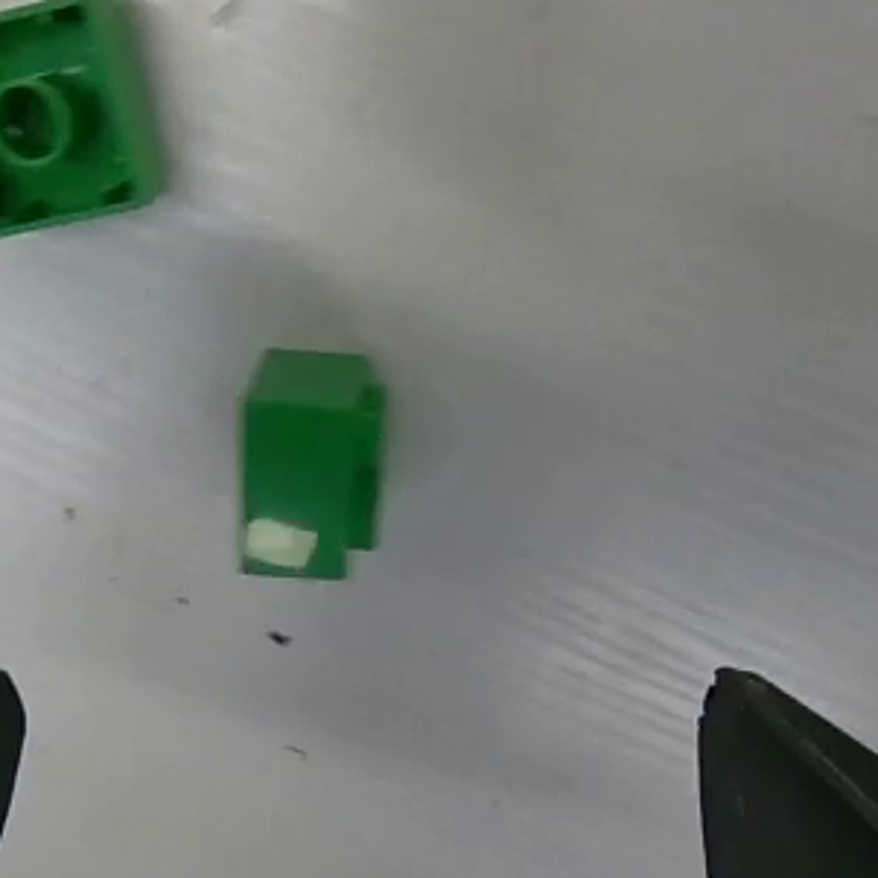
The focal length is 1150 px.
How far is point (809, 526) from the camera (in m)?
0.224
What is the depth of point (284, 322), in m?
0.211
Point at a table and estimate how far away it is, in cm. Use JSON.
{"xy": [654, 42], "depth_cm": 18.7}
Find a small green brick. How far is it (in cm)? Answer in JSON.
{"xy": [310, 465], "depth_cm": 19.1}
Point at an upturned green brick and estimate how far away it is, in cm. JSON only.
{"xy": [30, 118], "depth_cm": 18.2}
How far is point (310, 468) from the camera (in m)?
0.191
